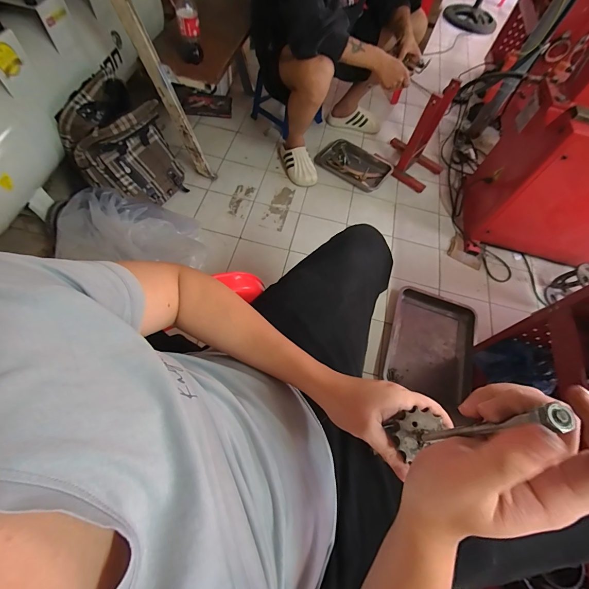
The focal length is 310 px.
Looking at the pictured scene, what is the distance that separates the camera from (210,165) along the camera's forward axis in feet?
4.286

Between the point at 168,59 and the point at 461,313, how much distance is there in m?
1.279

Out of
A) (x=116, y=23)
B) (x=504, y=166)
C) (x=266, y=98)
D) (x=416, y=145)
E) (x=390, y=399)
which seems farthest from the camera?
(x=266, y=98)

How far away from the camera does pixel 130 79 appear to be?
1155mm

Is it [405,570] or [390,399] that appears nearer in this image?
[405,570]

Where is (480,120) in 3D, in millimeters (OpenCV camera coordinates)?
(893, -838, 1511)

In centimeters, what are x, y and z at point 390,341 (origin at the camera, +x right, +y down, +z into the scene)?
(32.6, 15.8, 106.7)

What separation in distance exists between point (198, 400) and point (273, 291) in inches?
10.37

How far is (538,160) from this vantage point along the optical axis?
1.040 m

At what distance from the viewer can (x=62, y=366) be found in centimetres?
19.9

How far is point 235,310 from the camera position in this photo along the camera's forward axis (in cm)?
37.2

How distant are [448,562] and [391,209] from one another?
128.2 centimetres

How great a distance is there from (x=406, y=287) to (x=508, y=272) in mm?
452

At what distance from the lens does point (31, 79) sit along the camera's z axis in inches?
31.02

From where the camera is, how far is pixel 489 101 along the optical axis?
1.426 m

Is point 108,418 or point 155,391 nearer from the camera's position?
point 108,418

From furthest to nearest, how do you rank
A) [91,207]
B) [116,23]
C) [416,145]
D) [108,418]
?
[416,145]
[116,23]
[91,207]
[108,418]

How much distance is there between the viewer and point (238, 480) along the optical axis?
0.876ft

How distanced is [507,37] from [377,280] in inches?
76.78

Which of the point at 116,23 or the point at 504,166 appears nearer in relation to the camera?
the point at 116,23

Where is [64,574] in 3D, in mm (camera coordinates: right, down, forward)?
(-110, 134, 150)

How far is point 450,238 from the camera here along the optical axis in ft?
4.256

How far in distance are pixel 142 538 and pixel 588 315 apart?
3.089 ft
